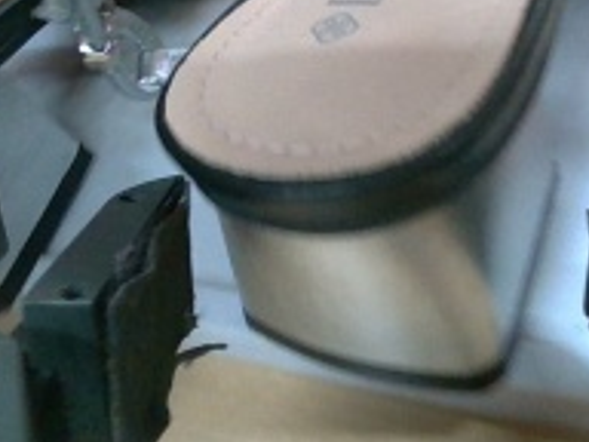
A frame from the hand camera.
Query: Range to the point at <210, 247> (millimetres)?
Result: ~152 mm.
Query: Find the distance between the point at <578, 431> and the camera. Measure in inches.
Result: ~4 in.
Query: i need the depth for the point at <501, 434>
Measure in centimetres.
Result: ~12 cm.
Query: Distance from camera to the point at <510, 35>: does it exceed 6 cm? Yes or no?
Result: Yes.
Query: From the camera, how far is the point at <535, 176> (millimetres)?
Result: ~133 mm.
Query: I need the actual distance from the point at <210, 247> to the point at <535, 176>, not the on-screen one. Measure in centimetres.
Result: ~7 cm.
